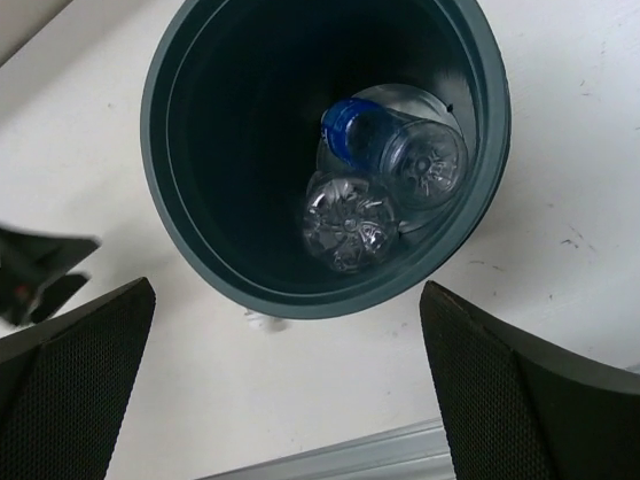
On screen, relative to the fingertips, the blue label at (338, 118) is higher.
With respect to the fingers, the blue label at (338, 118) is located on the right.
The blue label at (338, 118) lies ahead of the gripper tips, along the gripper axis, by 10 inches.
